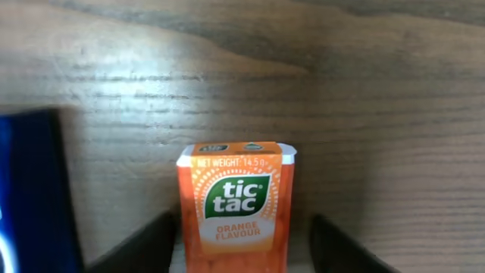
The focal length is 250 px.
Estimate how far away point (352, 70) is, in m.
0.09
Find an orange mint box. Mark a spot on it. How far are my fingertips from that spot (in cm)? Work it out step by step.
Where the fingertips would meet: pixel (237, 228), depth ≈ 9.6 cm
Orange mint box: pixel (235, 174), depth ≈ 7.7 cm
Ahead = object depth - fingertip depth = 7.7 - 9.6 = -1.9 cm
Right of the fingertips ≈ -0.1 cm
Down from the fingertips ≈ -2.4 cm
Total distance = sqrt(ahead^2 + right^2 + down^2) = sqrt((-1.9)^2 + (-0.1)^2 + (-2.4)^2) = 3.1 cm
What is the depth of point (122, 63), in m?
0.08
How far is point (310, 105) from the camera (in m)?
0.09
